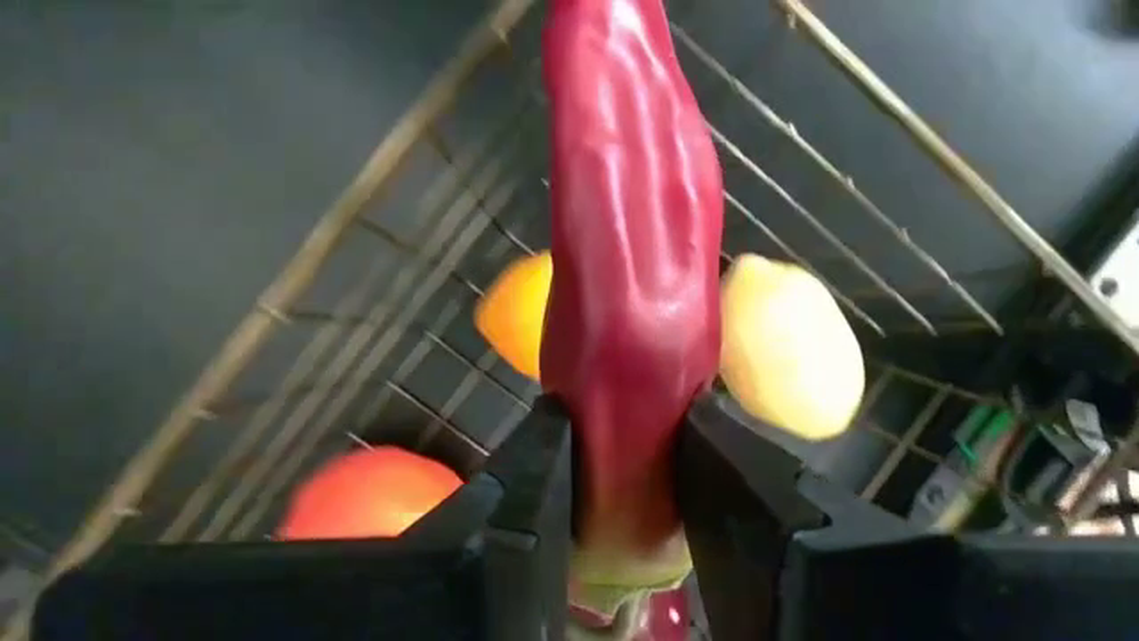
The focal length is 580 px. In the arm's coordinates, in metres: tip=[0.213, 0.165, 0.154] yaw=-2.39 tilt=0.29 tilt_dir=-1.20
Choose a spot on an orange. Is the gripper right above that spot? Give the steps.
Orange: pixel (511, 305)
Where the gripper would land: (635, 419)
Error right in the picture ~ -0.024 m
Error up in the picture ~ 0.014 m
Picture right, in the arm's axes = (cos(yaw), sin(yaw)) = (cos(-2.39), sin(-2.39)) = (-0.731, -0.683)
Picture up, in the arm's axes = (-sin(yaw), cos(yaw)) = (0.683, -0.731)
Move = error right * picture right + error up * picture up = -0.024 * (-0.731, -0.683) + 0.014 * (0.683, -0.731) = (0.027, 0.006) m
Target = tip + move = (0.213, 0.165) + (0.027, 0.006) = (0.240, 0.171) m
Distance to move = sqrt(0.027**2 + 0.006**2) = 0.028 m
Lined up (within 0.02 m)? 0.028 >= 0.02, so no
